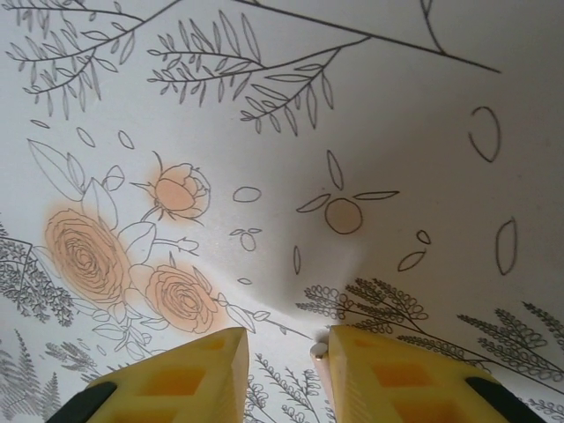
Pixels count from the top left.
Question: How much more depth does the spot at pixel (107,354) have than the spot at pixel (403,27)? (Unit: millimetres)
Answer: 82 mm

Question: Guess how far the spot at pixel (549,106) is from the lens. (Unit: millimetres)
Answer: 61 mm

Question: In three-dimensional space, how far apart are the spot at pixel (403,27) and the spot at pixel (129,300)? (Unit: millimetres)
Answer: 121 mm

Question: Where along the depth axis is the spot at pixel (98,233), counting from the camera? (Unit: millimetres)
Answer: 118 mm

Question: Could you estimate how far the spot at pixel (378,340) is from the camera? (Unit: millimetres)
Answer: 80 mm

